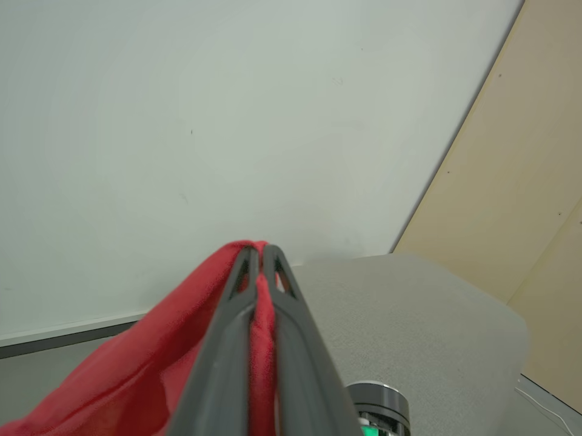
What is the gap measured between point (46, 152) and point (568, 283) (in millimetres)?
1373

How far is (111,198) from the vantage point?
613mm

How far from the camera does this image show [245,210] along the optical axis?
904mm

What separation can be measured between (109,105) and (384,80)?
874mm

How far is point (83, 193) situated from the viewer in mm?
570

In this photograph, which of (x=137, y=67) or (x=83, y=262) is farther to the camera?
(x=83, y=262)

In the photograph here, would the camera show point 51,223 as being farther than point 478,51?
No

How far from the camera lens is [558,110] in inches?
36.35

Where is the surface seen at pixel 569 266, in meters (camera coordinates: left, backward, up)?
(-0.816, -0.929, -0.144)

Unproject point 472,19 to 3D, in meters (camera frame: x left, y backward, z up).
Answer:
(-0.535, -0.937, 0.588)

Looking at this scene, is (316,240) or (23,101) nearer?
(23,101)

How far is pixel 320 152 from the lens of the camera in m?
1.021

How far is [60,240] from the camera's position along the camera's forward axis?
571 mm

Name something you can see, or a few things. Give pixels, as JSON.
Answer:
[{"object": "red clothing", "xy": [138, 369]}]

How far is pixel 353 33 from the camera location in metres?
0.886

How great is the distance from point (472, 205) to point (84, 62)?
1.184 meters

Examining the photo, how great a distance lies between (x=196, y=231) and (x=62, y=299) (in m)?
0.363

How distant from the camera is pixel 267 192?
93.8 cm
